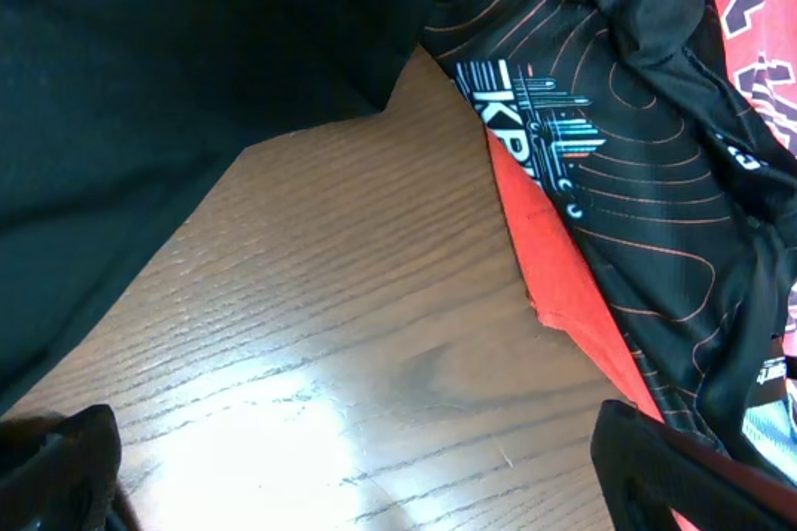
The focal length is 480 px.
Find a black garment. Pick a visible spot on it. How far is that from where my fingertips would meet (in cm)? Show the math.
Where the fingertips would meet: pixel (349, 442), depth ≈ 9.5 cm
Black garment: pixel (693, 207), depth ≈ 20.4 cm
Ahead = object depth - fingertip depth = 20.4 - 9.5 = 10.9 cm
Right of the fingertips ≈ 14.7 cm
Down from the fingertips ≈ -6.0 cm
Straight-line distance = √(ahead² + right² + down²) = √(10.9² + 14.7² + (-6.0)²) = 19.3 cm
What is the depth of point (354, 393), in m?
0.245
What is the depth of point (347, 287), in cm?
23.9
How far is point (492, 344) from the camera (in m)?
0.249
